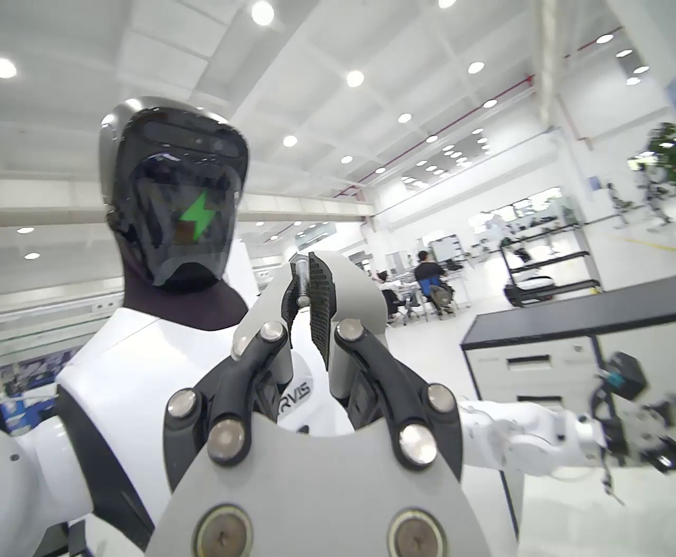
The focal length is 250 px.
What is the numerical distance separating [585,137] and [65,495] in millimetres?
7213

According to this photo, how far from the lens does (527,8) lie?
340.6 centimetres

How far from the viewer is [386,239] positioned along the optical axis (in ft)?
24.758

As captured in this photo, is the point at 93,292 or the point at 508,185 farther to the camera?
the point at 508,185

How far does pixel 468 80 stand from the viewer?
4.507 m

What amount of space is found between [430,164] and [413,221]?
158.9 cm

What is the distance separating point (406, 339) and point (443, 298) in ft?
3.546

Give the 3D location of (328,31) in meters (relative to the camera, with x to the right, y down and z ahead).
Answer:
(0.043, -3.078, 3.148)

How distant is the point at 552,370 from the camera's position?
0.733m

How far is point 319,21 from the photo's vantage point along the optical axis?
2986mm

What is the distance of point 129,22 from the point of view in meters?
2.440

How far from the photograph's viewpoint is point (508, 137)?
5533 mm

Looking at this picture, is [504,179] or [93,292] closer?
[93,292]

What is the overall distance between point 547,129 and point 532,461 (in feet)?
23.513

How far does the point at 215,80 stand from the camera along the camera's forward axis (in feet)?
11.236

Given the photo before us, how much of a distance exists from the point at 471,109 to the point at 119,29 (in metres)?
6.278

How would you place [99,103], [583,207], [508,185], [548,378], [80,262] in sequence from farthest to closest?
[508,185] > [80,262] > [583,207] > [99,103] > [548,378]

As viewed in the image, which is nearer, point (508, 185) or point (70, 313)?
point (70, 313)

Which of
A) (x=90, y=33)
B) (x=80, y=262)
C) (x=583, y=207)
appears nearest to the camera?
(x=90, y=33)

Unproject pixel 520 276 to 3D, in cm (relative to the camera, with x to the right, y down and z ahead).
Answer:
(262.7, 10.0, 327.6)

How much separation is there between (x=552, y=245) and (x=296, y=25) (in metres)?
5.073

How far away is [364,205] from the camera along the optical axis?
761.7 centimetres

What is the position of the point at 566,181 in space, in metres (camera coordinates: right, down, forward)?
(4.989, -1.806, 4.848)
